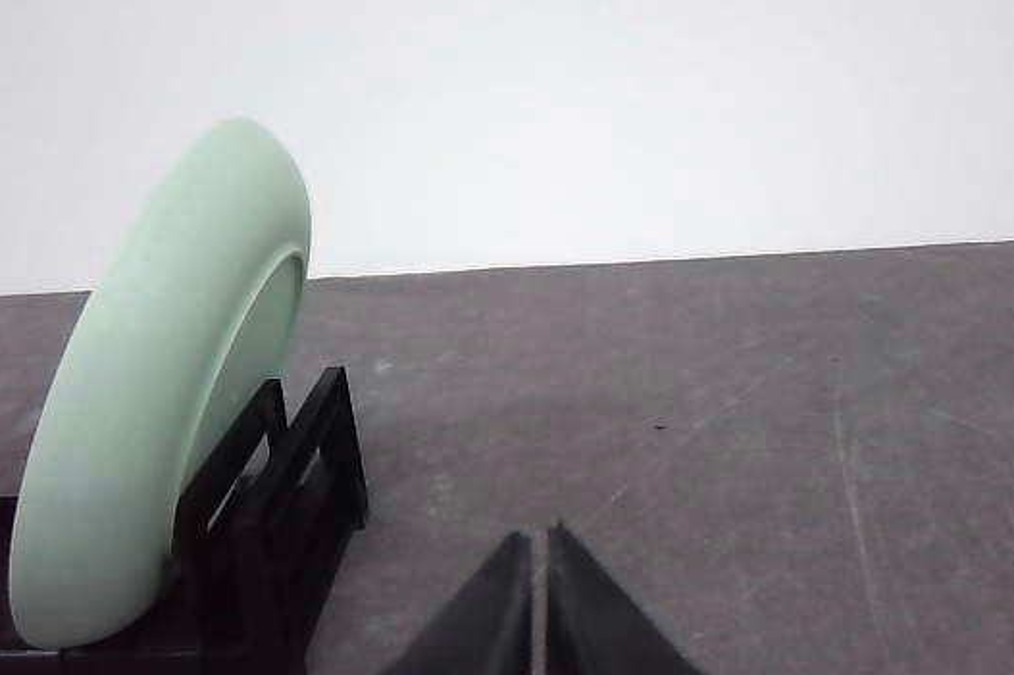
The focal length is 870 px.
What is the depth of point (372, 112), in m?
0.693
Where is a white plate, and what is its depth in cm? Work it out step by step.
Position in the image: (183, 329)
Edges: (19, 634), (285, 152)
Span in the image = √((285 − 19)² + (634 − 152)²) = 551 px
Physical span ≈ 17.4 cm
Distance = focal length × physical span ÷ span in the image = 870 × 17.4 ÷ 551 = 27.5 cm
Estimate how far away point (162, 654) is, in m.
0.304
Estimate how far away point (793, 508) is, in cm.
39.9
